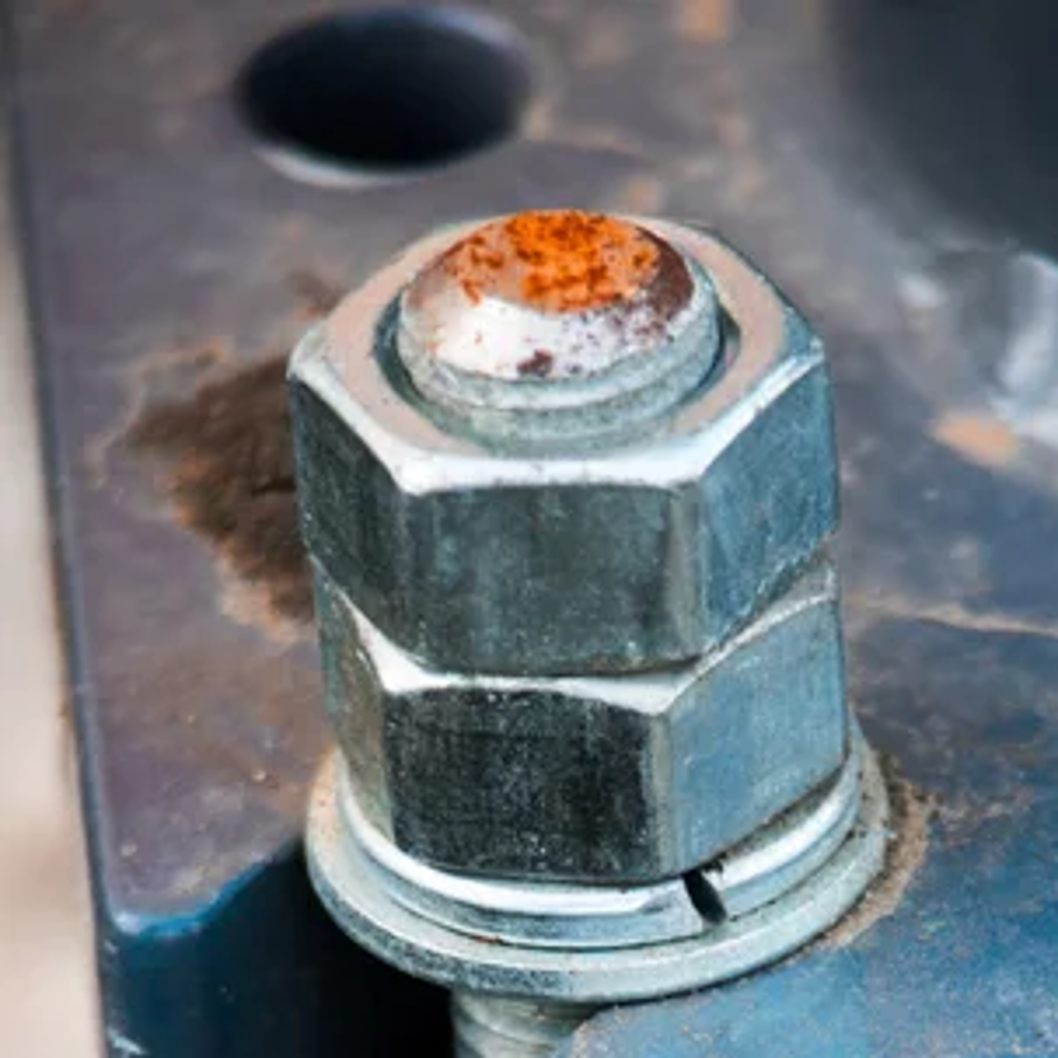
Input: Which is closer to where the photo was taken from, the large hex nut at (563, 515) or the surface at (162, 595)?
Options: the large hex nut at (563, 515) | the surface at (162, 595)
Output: the large hex nut at (563, 515)
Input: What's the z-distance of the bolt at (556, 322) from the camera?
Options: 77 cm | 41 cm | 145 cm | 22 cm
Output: 41 cm
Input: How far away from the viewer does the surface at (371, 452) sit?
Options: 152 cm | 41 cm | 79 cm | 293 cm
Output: 41 cm
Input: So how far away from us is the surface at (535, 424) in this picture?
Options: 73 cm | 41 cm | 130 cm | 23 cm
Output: 41 cm
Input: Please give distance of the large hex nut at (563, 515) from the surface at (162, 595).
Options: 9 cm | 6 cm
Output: 9 cm
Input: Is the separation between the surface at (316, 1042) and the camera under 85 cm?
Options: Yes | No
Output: Yes
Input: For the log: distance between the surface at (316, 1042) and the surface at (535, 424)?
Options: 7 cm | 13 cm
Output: 7 cm
